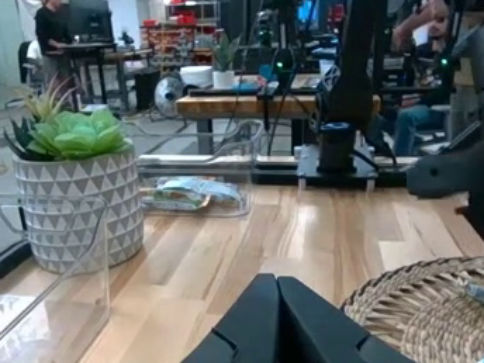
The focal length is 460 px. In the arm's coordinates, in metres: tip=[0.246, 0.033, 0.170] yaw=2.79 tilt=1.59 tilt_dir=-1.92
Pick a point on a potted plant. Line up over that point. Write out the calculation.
Potted plant: at (76, 159)
Spot straight below the gripper: below the picture
Gap right in the picture ≈ -0.182 m
Gap up in the picture ≈ 0.366 m
Picture right, in the arm's axes = (cos(yaw), sin(yaw)) = (cos(2.79), sin(2.79)) = (-0.939, 0.344)
Picture up, in the arm's axes = (-sin(yaw), cos(yaw)) = (-0.344, -0.939)
Move = gap right × picture right + gap up × picture up = -0.182 × (-0.939, 0.344) + 0.366 × (-0.344, -0.939) = (0.045, -0.406) m
Target = tip + move = (0.246, 0.033) + (0.045, -0.406) = (0.291, -0.373) m
Distance to move = √(0.045² + (-0.406)²) = 0.408 m
Lined up to begin with (within 0.02 m)? 0.408 ≥ 0.02, so no
